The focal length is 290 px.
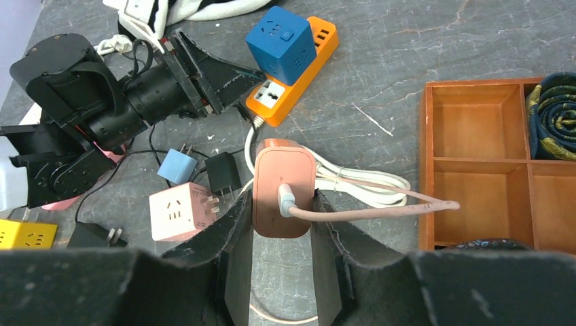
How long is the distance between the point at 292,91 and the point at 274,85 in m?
0.03

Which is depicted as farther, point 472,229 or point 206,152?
point 206,152

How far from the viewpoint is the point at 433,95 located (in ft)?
1.10

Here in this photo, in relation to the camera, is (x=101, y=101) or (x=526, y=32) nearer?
(x=101, y=101)

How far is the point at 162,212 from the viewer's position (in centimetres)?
35.5

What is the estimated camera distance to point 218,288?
0.06 m

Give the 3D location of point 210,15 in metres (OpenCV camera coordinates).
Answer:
(-0.127, -0.248, 0.487)

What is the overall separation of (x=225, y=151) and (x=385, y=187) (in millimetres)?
209

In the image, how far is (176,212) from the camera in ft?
1.15

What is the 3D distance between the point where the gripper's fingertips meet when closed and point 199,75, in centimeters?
23.2

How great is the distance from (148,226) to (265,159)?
36.4 centimetres

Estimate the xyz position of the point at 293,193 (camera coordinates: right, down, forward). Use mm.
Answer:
(3, 13, 133)

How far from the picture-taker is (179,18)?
504mm

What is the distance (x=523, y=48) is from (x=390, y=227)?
10.59 inches

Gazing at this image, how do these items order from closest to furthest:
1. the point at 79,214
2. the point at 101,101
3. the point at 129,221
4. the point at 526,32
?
the point at 101,101 < the point at 526,32 < the point at 129,221 < the point at 79,214

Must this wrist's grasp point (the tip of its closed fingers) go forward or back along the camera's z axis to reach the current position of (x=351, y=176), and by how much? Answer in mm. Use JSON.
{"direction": "forward", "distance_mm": 187}

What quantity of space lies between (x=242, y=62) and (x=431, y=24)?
27.3 cm

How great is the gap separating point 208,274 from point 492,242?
0.859 feet

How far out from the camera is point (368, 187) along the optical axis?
1.074 feet

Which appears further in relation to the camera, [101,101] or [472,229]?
[472,229]

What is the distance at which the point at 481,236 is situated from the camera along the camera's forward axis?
0.31 meters

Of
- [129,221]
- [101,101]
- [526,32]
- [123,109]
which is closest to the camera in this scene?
[101,101]

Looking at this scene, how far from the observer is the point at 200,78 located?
0.33 metres

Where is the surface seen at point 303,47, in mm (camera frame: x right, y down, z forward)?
(20, -139, 350)

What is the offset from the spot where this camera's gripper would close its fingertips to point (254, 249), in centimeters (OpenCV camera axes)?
(-3.9, 9.2, 22.3)

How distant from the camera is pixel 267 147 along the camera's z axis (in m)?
0.13

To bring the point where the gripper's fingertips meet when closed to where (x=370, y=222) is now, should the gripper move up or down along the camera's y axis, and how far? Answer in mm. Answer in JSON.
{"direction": "down", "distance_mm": 52}
